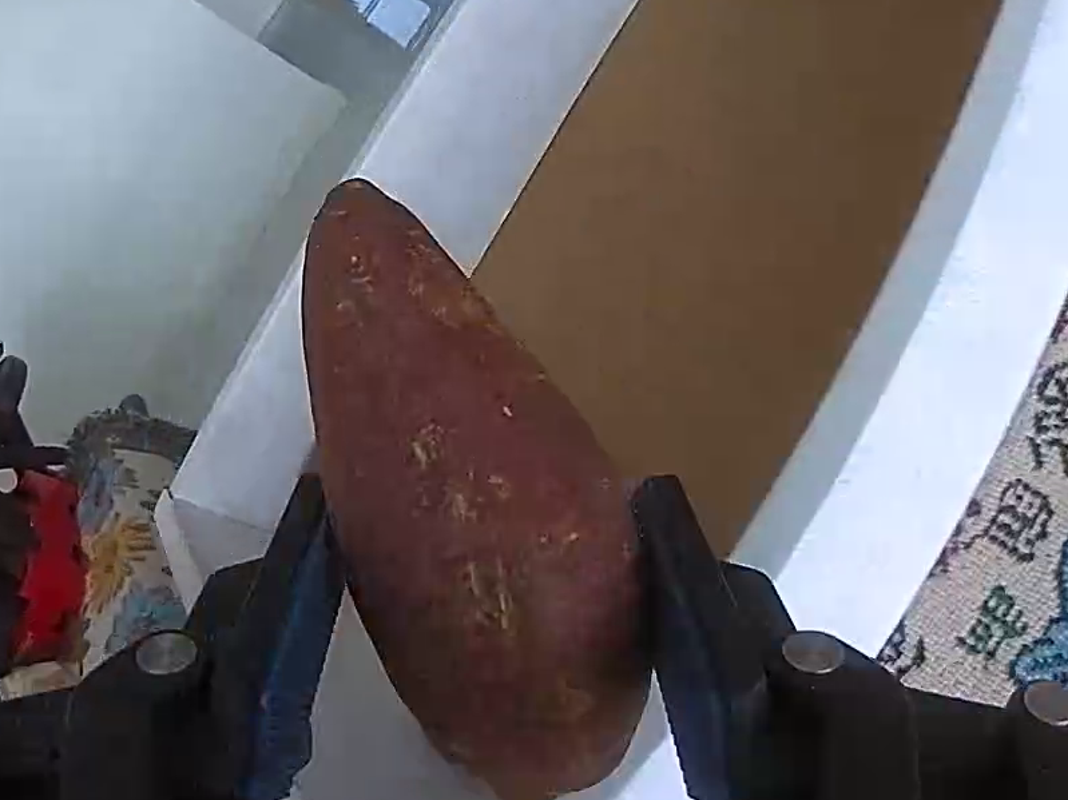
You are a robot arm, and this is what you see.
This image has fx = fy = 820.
the brown sweet potato at [475, 497] how wide

3.8 centimeters

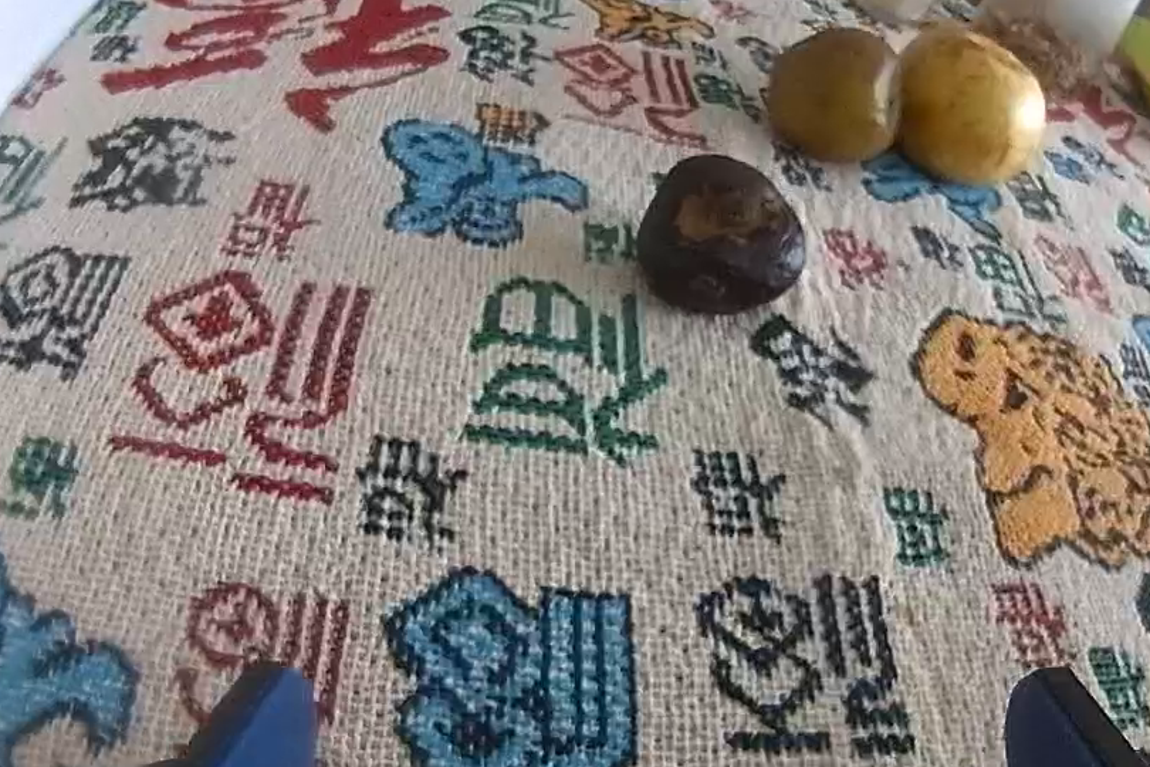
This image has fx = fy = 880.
the dark wrinkled fruit at [717, 245] how wide

4.0 centimeters

